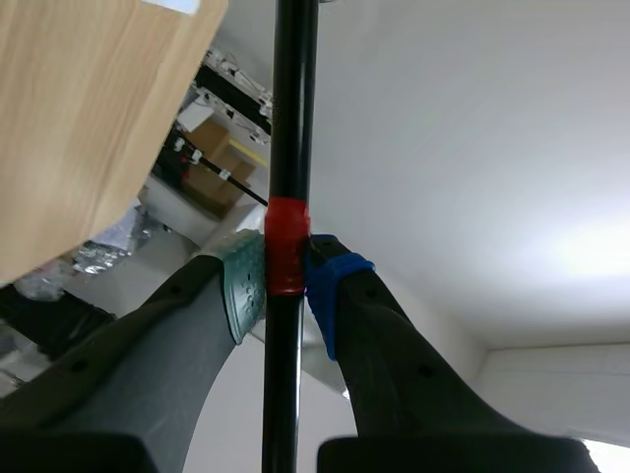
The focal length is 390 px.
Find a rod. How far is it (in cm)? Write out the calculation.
Pixel: (287, 222)
Endpoints: (265, 235), (308, 237)
Size in the image = √((308 - 265)² + (237 - 235)²) = 43 px
True size ≈ 1.3 cm
Depth = focal length · true size / size in the image = 390 · 1.3 / 43 = 11.8 cm
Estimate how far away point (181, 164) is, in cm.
212.8
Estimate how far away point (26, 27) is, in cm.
20.6
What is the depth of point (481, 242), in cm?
188.5
